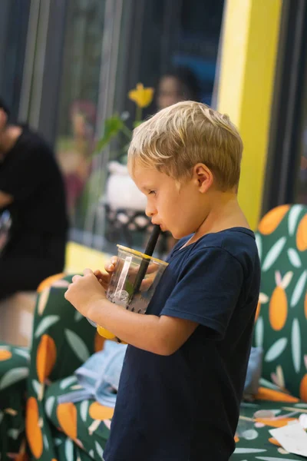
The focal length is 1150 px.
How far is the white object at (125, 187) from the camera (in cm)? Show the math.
Edges: (116, 161), (116, 209)
Physical size ≈ 13.8 cm
Size in pixels = 209 − 161 = 48 px
Distance = focal length × physical size ÷ size in pixels = 1150 × 13.8 ÷ 48 = 330.6 cm
